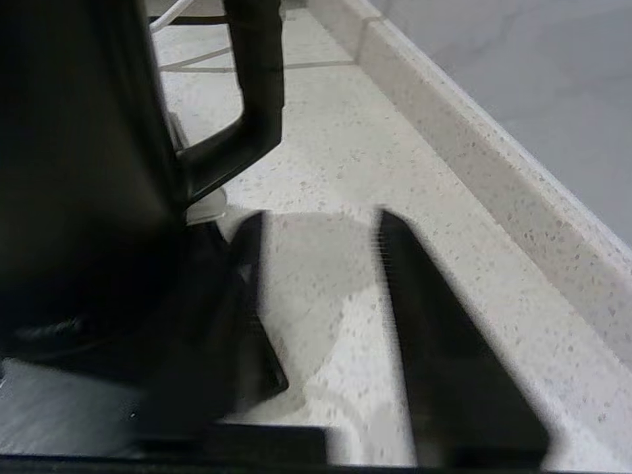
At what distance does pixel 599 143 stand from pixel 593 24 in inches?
2.64

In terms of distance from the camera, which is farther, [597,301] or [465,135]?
[465,135]

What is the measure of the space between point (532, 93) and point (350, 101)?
0.483 feet

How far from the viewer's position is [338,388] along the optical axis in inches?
8.80

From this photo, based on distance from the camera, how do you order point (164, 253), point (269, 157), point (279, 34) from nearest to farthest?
point (279, 34), point (164, 253), point (269, 157)

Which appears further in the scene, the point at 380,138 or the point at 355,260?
the point at 380,138

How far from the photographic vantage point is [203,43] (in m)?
0.395

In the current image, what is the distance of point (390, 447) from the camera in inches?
8.29

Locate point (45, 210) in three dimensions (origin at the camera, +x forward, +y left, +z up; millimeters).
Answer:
(147, 98, 10)

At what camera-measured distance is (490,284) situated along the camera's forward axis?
282mm

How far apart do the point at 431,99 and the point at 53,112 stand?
0.953 ft

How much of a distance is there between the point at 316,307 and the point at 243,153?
99 millimetres

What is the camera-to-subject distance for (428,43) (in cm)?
35.6

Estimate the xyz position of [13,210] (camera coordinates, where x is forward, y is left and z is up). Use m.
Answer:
(0.140, 0.105, 0.009)

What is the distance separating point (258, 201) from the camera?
29.6 cm

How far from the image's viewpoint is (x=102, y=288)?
0.652ft

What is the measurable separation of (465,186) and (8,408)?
32.4 cm

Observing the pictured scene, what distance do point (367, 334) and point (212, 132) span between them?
0.663ft

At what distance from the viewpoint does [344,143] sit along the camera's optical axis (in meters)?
0.346

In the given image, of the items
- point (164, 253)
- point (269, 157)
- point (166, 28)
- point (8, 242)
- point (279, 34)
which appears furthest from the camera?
point (166, 28)

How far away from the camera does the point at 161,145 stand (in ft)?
0.639

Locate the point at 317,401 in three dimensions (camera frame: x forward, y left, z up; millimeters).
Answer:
(217, -1, -85)
